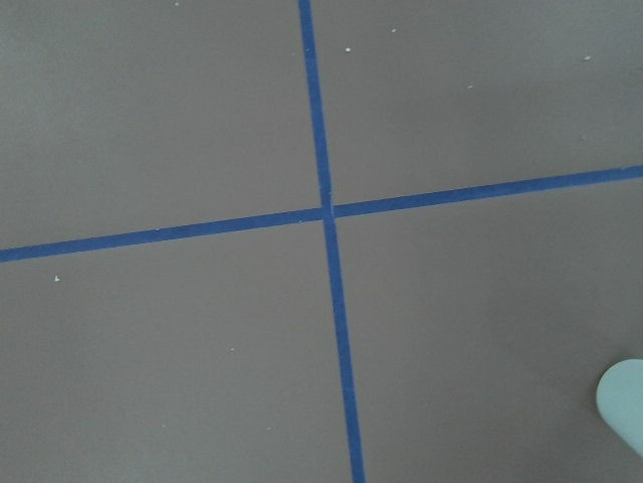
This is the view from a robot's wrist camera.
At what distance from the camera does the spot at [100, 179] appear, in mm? I'd estimate 380 millimeters.
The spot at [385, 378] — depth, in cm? About 37.1 centimeters.
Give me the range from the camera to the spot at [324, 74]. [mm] I'd estimate 376 millimeters.
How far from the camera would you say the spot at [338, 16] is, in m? That's 0.376 meters.
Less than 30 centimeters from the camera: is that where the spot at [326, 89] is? nope
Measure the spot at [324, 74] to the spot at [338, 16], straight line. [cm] Straight line: 4.8 centimeters.
